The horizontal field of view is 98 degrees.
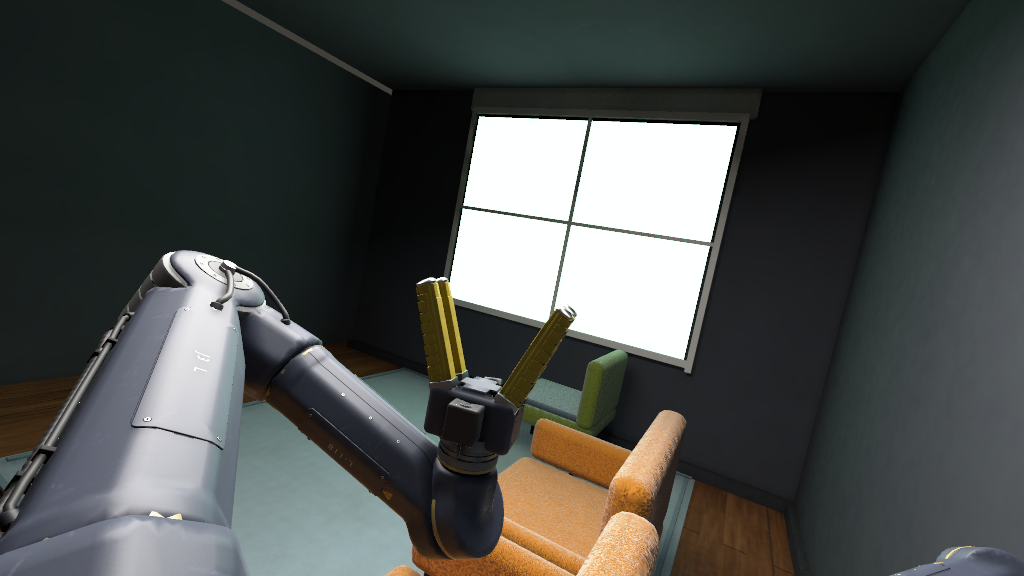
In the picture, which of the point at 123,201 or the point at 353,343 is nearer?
the point at 123,201

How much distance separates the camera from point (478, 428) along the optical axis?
419 mm

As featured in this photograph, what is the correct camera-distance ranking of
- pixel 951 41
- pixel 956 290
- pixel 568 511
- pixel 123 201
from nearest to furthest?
1. pixel 956 290
2. pixel 568 511
3. pixel 951 41
4. pixel 123 201

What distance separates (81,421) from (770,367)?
3.766 metres

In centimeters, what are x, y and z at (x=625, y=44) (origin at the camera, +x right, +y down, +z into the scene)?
(77.2, -165.5, 302.0)

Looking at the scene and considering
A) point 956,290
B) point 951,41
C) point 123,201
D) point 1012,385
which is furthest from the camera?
point 123,201

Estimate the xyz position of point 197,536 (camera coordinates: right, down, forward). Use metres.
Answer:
(-0.144, 0.114, 0.203)

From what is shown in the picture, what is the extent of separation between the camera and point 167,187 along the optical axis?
3.484 meters

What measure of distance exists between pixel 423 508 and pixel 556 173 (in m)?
3.844

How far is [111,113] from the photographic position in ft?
10.184

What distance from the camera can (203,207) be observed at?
373.7cm

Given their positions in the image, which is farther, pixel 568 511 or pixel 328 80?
pixel 328 80

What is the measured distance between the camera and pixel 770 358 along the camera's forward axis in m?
3.294

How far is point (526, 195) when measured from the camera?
4.174 meters

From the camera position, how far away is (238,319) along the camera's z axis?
417mm

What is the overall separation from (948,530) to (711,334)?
2307mm

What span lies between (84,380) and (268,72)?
4578 millimetres

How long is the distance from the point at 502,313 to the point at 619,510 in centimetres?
304.7

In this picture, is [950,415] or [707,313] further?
[707,313]

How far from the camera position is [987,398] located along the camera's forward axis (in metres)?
1.188

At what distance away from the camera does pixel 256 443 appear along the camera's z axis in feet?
9.087

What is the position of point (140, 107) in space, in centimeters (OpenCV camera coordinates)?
(-270.6, -131.5, 323.6)

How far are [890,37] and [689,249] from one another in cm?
165.5
